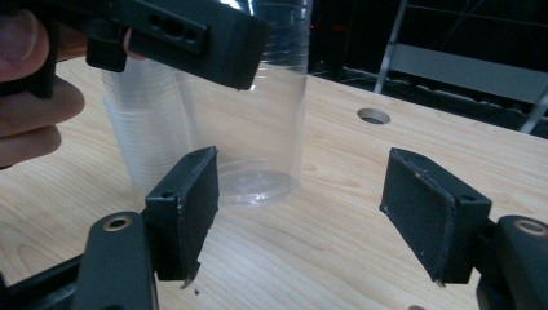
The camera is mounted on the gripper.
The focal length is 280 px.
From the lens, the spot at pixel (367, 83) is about 77.5 in away.
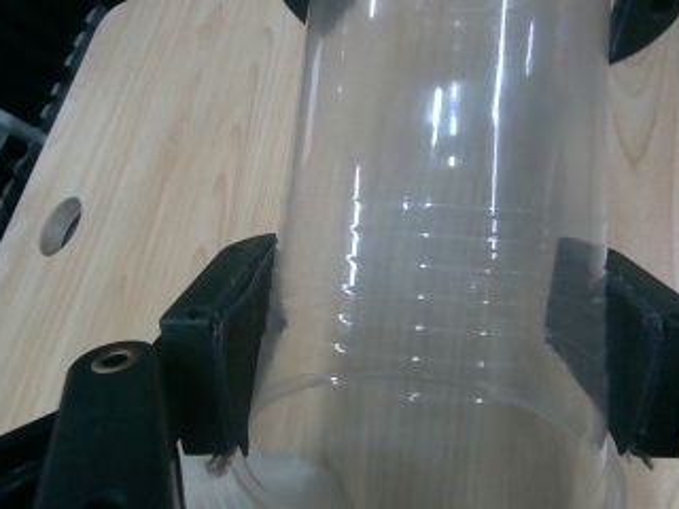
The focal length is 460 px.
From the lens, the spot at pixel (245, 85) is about 12.4 in away.
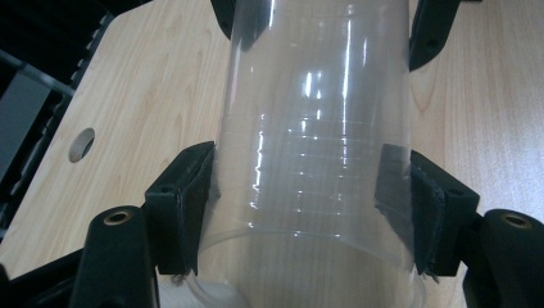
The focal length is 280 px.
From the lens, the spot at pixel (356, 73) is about 3.1 in away.
